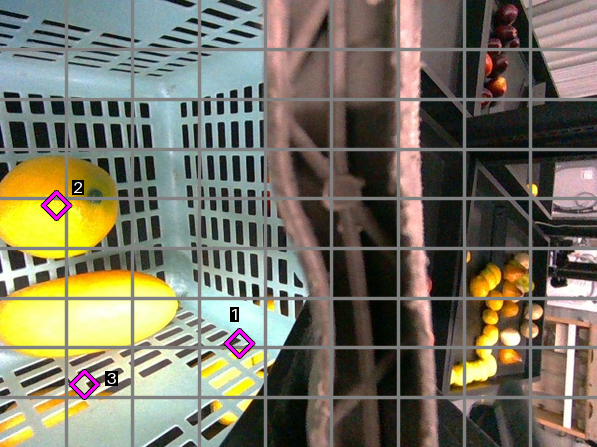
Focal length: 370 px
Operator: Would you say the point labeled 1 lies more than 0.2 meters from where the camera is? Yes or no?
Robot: yes
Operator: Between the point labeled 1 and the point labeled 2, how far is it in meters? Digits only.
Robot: 0.163
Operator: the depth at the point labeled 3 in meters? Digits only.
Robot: 0.246
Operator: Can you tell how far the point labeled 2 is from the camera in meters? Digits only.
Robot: 0.215
